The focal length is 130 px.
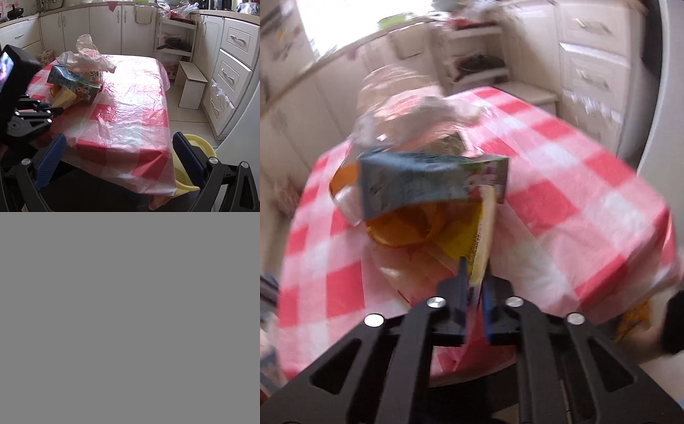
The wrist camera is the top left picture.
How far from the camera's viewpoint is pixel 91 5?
1.044 m

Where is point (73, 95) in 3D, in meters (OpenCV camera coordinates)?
(-0.116, -0.022, 0.251)

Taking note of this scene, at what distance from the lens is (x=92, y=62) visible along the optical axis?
11.79 inches

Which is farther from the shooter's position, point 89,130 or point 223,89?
point 223,89

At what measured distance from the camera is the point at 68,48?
138.6 cm

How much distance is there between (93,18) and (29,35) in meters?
0.833

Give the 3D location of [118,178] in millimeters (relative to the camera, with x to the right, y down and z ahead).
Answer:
(-16, 123, 194)

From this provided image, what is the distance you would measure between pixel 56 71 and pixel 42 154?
8.92 inches

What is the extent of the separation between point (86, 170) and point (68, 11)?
5.247 feet

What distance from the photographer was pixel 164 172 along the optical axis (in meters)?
0.200

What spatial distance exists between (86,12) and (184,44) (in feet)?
3.631

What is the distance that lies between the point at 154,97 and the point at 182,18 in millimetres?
1071

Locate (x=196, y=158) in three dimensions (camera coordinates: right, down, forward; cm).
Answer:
(4.7, 3.7, 7.8)

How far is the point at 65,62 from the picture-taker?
27.9 centimetres

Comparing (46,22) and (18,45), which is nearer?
(18,45)

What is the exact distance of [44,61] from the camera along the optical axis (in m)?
1.294

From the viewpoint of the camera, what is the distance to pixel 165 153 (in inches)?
8.06

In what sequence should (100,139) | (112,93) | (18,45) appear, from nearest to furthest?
1. (100,139)
2. (112,93)
3. (18,45)

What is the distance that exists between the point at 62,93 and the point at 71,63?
0.329 ft

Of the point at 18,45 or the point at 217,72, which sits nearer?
the point at 217,72

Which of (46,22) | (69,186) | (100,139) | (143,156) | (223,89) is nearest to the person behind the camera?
(143,156)

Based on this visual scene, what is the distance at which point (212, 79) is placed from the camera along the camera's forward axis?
2.512 feet

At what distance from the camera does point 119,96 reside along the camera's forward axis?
0.336 metres
